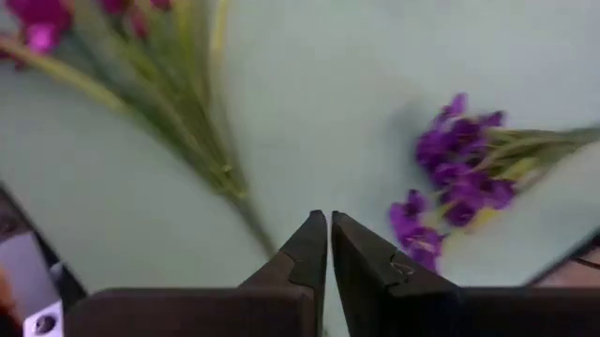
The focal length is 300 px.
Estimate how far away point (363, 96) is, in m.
0.224
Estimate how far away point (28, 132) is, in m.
0.175
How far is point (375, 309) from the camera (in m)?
0.062
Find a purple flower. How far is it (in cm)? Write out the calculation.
Location: (405, 212)
Endpoints: (393, 227), (423, 198)
Size in the image = √((423 - 393)² + (227 - 198)²) = 42 px
Physical size ≈ 3.4 cm
Distance = focal length · physical size / size in the image = 300 · 3.4 / 42 = 24.3 cm
